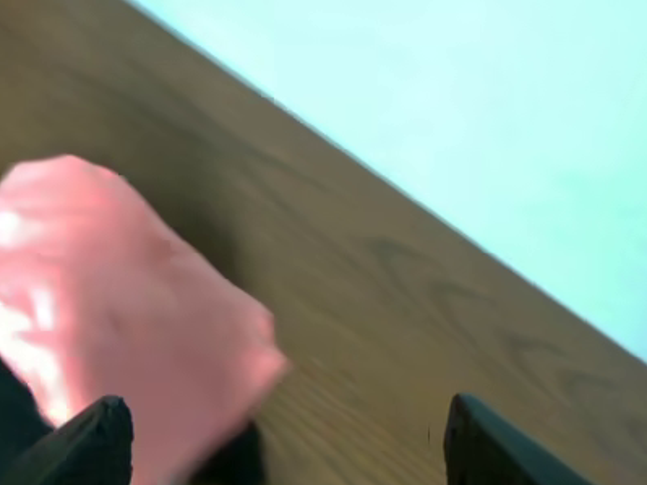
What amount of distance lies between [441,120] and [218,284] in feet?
1.16

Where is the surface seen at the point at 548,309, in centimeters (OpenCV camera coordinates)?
(29.1, 8.6, 71.2)

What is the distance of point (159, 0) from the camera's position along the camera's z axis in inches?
23.27

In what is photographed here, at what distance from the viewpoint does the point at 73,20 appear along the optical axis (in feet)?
1.80

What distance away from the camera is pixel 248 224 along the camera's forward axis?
0.55 metres

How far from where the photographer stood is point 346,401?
51.3 centimetres

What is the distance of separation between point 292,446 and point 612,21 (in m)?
0.46

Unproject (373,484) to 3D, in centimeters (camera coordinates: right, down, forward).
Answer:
(4.5, 22.2, 49.1)

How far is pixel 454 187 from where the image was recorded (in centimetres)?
64.5

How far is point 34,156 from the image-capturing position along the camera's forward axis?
0.46 m

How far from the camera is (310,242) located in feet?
1.88

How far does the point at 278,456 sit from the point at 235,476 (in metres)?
0.12

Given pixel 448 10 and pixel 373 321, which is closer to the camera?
pixel 448 10

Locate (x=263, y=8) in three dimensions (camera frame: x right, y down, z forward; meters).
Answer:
(-0.065, -0.250, 0.555)

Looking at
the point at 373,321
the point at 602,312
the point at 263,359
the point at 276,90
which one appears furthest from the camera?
the point at 602,312

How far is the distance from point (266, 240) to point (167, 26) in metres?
0.29

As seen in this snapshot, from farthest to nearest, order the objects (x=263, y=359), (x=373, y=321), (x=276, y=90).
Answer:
(x=276, y=90)
(x=373, y=321)
(x=263, y=359)

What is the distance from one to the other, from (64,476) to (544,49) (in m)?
0.53

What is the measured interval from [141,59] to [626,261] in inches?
23.69

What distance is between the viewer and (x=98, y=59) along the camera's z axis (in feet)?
1.78

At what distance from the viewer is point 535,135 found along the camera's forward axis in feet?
1.84

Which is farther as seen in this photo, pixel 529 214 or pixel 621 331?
pixel 621 331

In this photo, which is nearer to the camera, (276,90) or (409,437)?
(409,437)
